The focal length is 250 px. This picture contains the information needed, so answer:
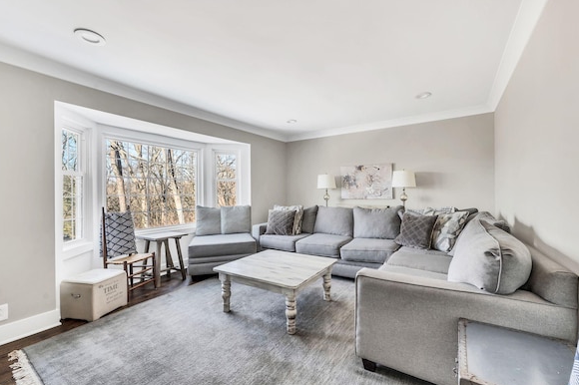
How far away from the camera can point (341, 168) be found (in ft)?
15.2

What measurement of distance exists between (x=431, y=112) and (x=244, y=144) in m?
3.00

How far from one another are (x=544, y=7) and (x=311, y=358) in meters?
2.59

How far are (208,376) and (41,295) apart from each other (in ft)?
5.83

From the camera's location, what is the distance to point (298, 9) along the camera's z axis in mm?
1631

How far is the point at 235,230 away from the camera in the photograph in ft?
13.5

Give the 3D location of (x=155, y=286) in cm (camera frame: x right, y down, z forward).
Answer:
(-166, 117, 308)

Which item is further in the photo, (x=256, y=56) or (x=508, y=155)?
(x=508, y=155)

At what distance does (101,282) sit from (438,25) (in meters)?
3.48

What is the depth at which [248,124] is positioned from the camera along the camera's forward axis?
437cm

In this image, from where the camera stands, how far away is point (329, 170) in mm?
4768

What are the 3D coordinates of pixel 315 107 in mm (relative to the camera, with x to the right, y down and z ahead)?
(359, -1170, 3506)

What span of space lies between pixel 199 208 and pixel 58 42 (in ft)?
8.32

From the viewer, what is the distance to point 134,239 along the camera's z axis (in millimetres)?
3065

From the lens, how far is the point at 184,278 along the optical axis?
3.36 metres

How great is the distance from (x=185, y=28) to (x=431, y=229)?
3205mm

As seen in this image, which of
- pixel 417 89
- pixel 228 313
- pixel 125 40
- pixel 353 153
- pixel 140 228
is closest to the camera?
pixel 125 40

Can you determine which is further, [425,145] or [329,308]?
[425,145]

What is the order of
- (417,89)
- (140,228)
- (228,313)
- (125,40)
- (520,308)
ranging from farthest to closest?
(140,228) → (417,89) → (228,313) → (125,40) → (520,308)

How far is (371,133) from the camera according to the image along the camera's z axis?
4.36 m

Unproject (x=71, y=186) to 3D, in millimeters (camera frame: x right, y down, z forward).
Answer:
(-2515, -73, 2869)

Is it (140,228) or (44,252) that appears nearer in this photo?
(44,252)

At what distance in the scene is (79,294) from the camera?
226 centimetres
